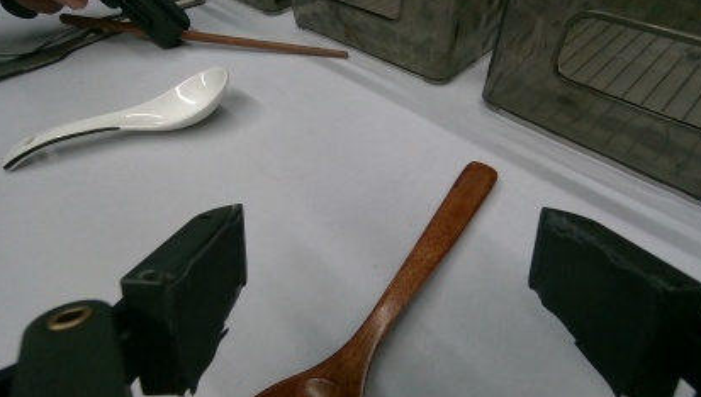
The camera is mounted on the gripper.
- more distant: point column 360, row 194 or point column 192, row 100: point column 192, row 100
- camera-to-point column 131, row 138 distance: 22.1 cm
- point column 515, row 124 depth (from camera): 20.2 cm
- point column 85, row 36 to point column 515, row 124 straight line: 34.9 cm
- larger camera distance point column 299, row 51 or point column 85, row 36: point column 85, row 36
